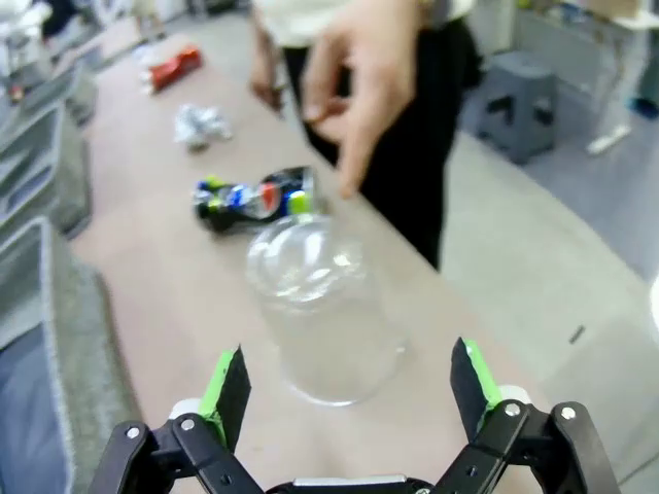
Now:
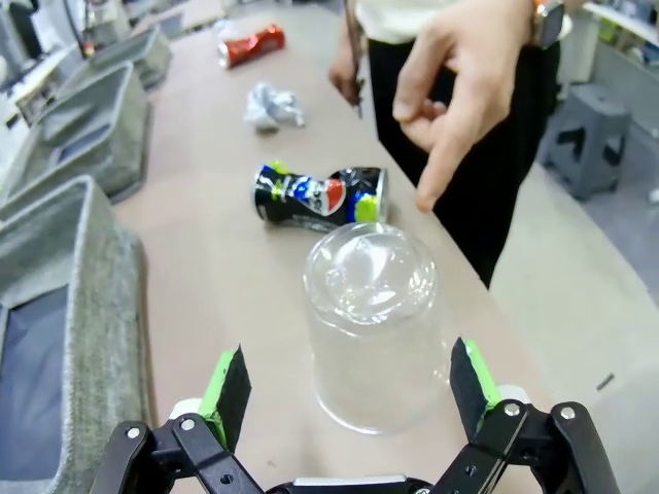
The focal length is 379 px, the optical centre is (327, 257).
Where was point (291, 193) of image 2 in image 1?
[228, 203]
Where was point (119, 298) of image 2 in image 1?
[92, 325]
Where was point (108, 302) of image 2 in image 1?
[82, 329]
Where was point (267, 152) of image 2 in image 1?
[201, 168]
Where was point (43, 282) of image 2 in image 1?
[16, 325]
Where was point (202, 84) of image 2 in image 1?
[132, 113]
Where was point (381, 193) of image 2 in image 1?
[313, 189]
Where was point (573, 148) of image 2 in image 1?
[503, 116]
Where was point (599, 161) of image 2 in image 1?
[532, 123]
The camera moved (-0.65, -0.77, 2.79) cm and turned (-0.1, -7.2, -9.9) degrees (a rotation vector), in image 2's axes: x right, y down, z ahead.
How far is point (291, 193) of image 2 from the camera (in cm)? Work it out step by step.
In image 1: (228, 203)
Lens distortion: small
With the camera's turn undone = (228, 203) rotated by (0.1, 7.2, 9.9) degrees = (288, 192)
Disparity in x = 288 - 291 = -3 px, too small to triangulate
Depth by eye ≈ 29.7 cm
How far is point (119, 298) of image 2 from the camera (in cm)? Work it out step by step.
In image 1: (92, 325)
Lens distortion: too large to triangulate
Depth by eye ≈ 26.1 cm
